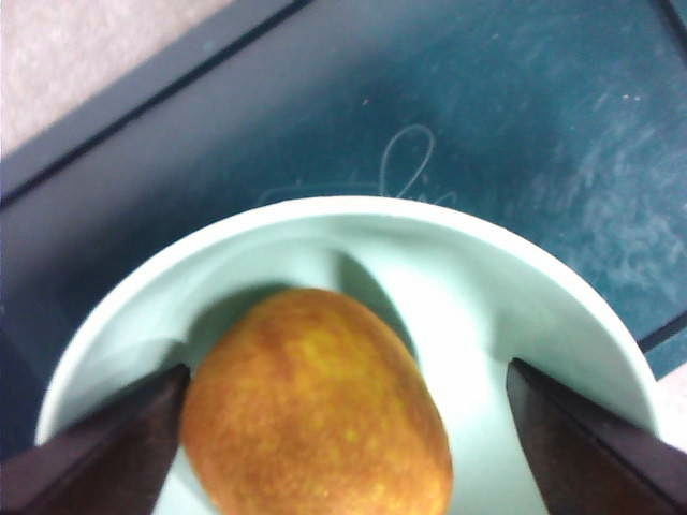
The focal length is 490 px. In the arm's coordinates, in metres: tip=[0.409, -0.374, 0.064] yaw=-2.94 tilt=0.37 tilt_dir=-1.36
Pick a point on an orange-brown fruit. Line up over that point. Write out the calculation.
Orange-brown fruit: at (317, 408)
Where the gripper would land: (355, 375)
Offset right in the picture: about -0.009 m
Offset up in the picture: about -0.002 m
Picture right, in the arm's axes = (cos(yaw), sin(yaw)) = (cos(-2.94), sin(-2.94)) = (-0.980, -0.200)
Picture up, in the arm's axes = (-sin(yaw), cos(yaw)) = (0.200, -0.980)
Move = offset right * picture right + offset up * picture up = -0.009 * (-0.980, -0.200) + (-0.002) * (0.200, -0.980) = (0.008, 0.004) m
Goal = tip + move = (0.409, -0.374) + (0.008, 0.004) = (0.417, -0.370) m
Length of the move = sqrt(0.008^2 + 0.004^2) = 0.009 m
Lined up before moving (within 0.02 m)? 0.009 < 0.02, so yes
